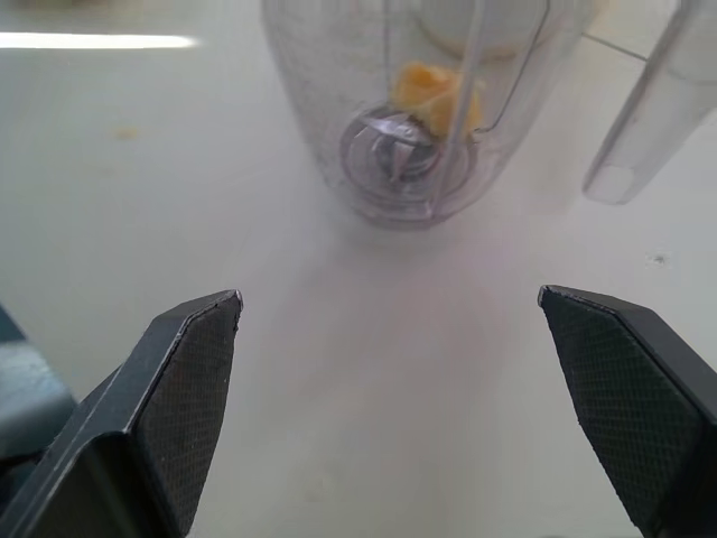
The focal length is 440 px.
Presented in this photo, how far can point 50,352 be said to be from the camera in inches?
8.71

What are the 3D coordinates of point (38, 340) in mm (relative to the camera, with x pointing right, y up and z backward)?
(-164, -38, -226)

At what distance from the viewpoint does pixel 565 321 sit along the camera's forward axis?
0.091 meters

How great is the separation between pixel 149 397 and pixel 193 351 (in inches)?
0.55

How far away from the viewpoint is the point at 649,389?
0.065m

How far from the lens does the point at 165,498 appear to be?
61 mm

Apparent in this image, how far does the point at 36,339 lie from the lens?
0.226 m

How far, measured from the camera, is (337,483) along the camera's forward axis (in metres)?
0.146

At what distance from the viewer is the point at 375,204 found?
249 millimetres

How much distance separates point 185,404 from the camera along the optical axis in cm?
6.8

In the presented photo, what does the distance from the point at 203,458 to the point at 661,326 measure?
0.259 feet

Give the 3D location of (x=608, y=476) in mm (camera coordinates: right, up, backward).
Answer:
(44, -36, -75)

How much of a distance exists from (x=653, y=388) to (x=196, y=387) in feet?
0.232

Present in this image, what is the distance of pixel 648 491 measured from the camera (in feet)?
0.215

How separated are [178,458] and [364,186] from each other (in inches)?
8.15

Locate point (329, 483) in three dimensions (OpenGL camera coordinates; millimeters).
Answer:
(-8, -72, -146)

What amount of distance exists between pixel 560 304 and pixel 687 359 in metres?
0.030

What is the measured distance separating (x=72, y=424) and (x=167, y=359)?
1.4 centimetres
